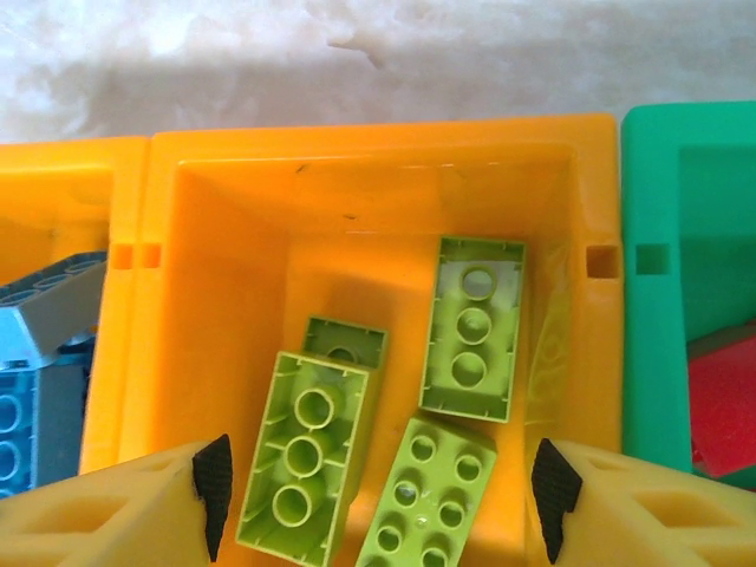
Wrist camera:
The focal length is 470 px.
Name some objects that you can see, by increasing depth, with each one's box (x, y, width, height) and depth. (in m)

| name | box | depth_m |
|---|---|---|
| green plastic bin | [621, 102, 135, 369] | 0.115 |
| red toy brick | [689, 325, 67, 152] | 0.134 |
| green toy brick | [236, 352, 144, 215] | 0.155 |
| green toy brick | [357, 417, 140, 150] | 0.157 |
| blue toy brick | [0, 252, 106, 119] | 0.158 |
| blue toy brick | [0, 353, 90, 145] | 0.159 |
| green toy brick | [421, 237, 103, 185] | 0.161 |
| orange plastic bin | [0, 137, 148, 149] | 0.163 |
| orange plastic bin | [83, 116, 540, 451] | 0.163 |
| green toy brick | [302, 317, 84, 52] | 0.181 |

